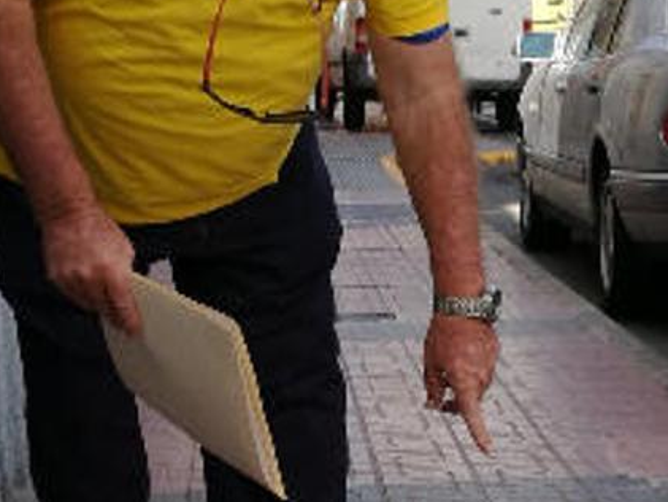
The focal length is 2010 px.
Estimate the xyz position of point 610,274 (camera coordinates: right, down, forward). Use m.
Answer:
(1.14, 0.10, 8.32)

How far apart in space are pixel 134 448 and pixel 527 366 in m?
3.50

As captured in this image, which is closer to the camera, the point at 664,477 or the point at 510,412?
the point at 664,477

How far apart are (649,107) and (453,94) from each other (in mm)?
4773

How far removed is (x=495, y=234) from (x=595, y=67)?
301cm

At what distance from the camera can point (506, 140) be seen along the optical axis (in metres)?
21.8

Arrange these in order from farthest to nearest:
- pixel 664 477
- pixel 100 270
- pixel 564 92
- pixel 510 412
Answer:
pixel 564 92 > pixel 510 412 > pixel 664 477 > pixel 100 270

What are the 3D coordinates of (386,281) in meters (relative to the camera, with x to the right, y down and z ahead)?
(0.23, 0.14, 9.02)

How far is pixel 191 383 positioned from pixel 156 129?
0.40 m

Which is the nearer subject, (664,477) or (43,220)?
(43,220)

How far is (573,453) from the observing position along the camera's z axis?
5225mm

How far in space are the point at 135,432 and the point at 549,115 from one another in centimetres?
690

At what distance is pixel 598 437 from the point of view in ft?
17.7

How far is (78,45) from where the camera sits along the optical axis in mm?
2762

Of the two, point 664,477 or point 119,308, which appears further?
point 664,477

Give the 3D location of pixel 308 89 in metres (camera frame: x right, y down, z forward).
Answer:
(-0.04, -0.24, 2.96)

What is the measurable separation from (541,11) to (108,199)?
111 ft

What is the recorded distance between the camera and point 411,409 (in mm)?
5959

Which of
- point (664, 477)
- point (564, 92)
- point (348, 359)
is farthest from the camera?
point (564, 92)

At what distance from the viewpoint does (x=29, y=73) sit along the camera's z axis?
8.66 ft

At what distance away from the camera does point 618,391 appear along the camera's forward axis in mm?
6040

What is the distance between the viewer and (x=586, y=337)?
706 centimetres

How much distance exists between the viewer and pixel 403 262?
31.8 feet
